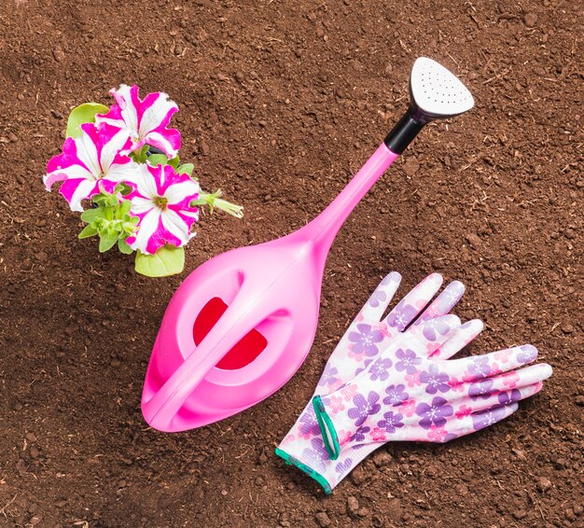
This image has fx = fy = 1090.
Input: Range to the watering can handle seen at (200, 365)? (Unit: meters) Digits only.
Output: 0.946
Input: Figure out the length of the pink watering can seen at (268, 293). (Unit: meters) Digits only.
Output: 0.433
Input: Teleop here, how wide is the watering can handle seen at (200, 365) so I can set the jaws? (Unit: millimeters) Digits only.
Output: 22
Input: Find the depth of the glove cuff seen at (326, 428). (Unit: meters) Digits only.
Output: 1.080
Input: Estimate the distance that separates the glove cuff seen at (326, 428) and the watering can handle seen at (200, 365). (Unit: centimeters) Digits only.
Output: 19.2
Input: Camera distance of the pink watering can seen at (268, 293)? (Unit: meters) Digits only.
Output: 1.002
